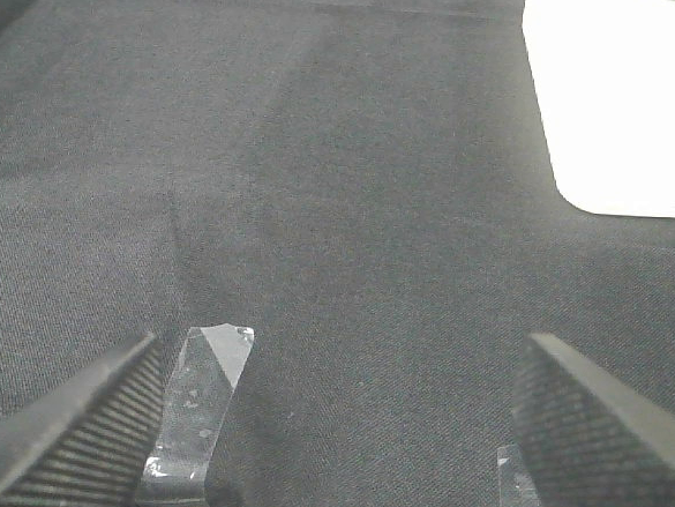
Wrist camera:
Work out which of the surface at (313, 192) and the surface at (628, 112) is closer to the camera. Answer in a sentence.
Comparing the surface at (313, 192) and the surface at (628, 112), the smaller distance from the camera belongs to the surface at (628, 112).
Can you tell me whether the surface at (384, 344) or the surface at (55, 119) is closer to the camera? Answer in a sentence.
From the camera's viewpoint, the closer of the surface at (384, 344) and the surface at (55, 119) is the surface at (384, 344).
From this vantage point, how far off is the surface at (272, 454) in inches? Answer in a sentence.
The distance between the lens and the surface at (272, 454) is 12.8 inches.
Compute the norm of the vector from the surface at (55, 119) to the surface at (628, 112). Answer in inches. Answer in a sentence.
The Euclidean distance from the surface at (55, 119) to the surface at (628, 112) measures 17.6 inches.
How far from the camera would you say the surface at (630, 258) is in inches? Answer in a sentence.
From where the picture was taken, the surface at (630, 258) is about 16.1 inches away.
